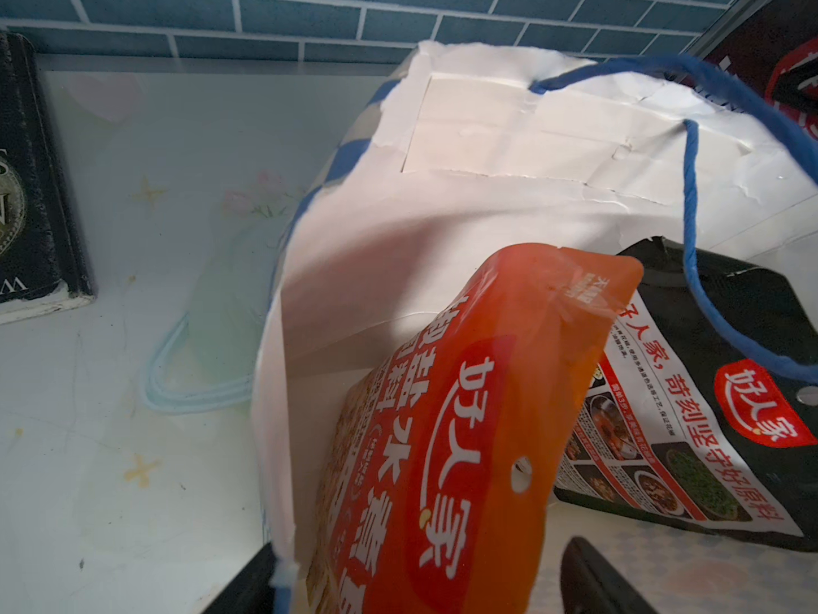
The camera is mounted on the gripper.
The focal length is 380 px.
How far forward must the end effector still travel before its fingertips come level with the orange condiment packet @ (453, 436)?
Around 20 mm
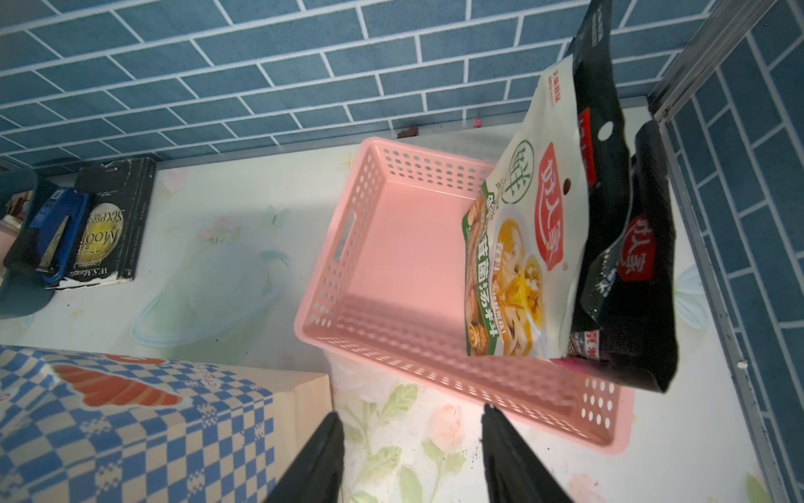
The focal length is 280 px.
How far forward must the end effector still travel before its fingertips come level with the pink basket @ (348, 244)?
Around 285 mm
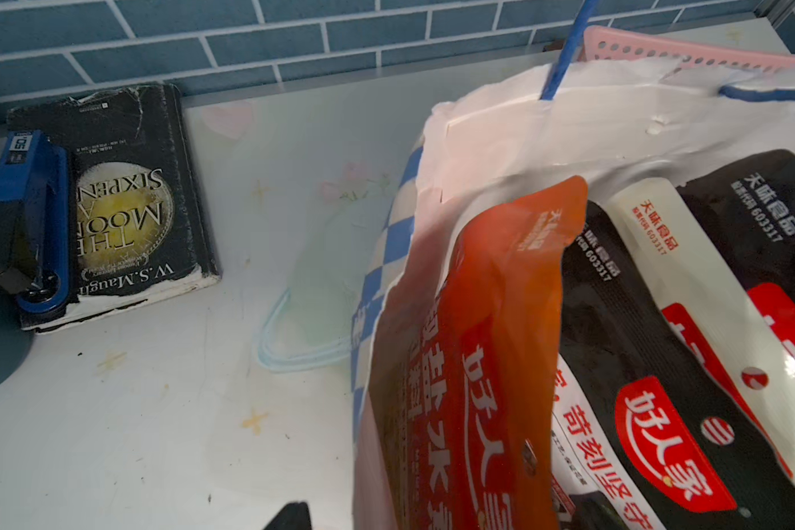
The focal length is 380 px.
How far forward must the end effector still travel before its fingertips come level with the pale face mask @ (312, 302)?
Around 259 mm
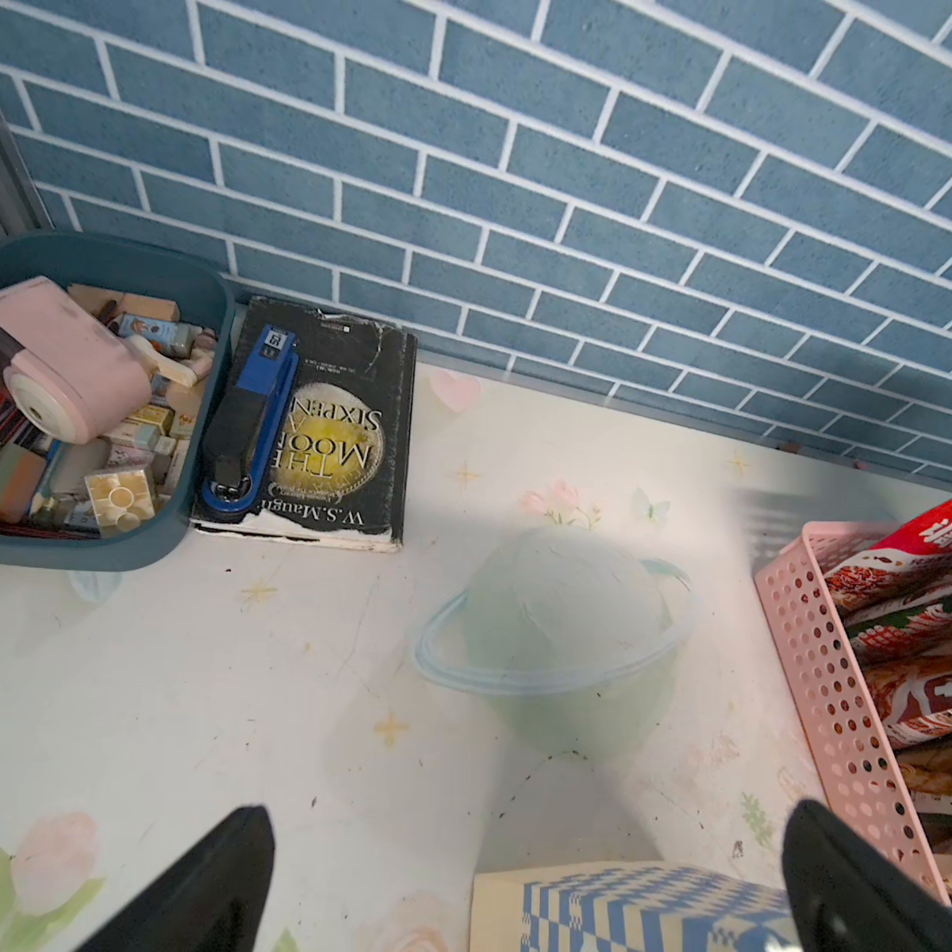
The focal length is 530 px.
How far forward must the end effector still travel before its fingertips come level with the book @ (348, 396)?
Around 397 mm
